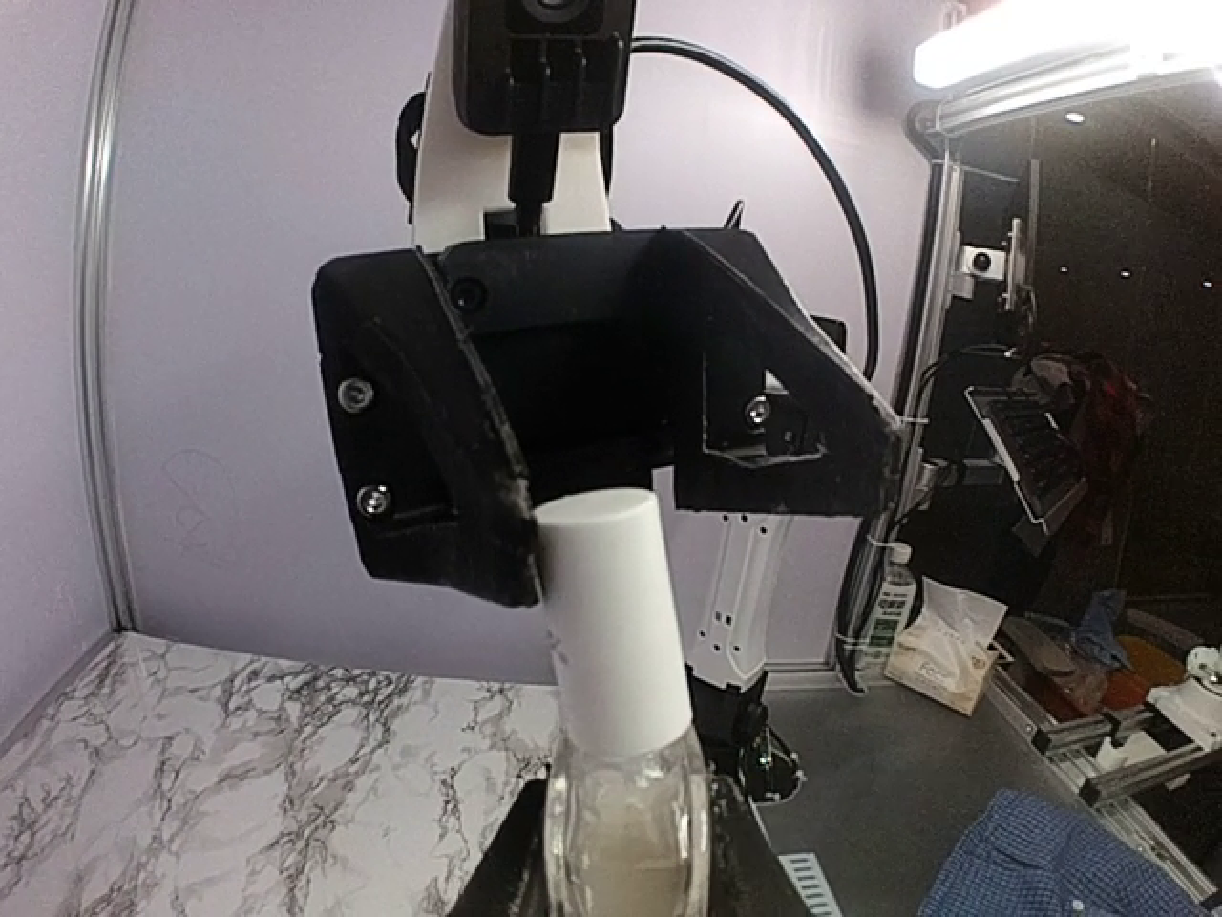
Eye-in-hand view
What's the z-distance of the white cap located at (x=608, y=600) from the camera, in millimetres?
73
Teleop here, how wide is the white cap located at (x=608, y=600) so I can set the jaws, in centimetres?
1.5
